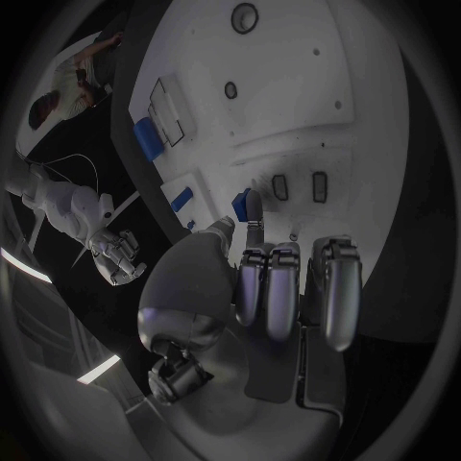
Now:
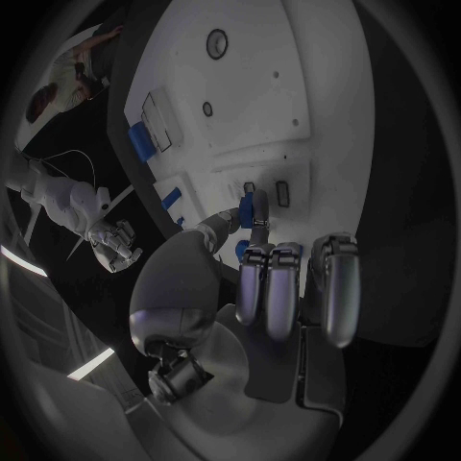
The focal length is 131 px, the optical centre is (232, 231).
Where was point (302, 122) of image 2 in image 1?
[345, 104]
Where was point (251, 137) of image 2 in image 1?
[285, 121]
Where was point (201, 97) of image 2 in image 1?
[222, 78]
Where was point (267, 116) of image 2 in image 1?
[306, 96]
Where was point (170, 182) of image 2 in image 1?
[180, 182]
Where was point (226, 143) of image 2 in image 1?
[252, 129]
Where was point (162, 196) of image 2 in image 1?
[171, 198]
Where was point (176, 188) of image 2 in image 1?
[187, 188]
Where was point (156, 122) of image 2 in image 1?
[165, 113]
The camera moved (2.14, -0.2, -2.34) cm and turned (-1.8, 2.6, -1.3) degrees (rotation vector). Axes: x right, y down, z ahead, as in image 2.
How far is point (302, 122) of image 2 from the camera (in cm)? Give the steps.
In image 1: (345, 104)
Lens distortion: too large to triangulate
Depth: about 7.3 cm
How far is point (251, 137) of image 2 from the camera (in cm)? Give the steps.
In image 1: (285, 121)
Lens distortion: too large to triangulate
Depth: about 10.4 cm
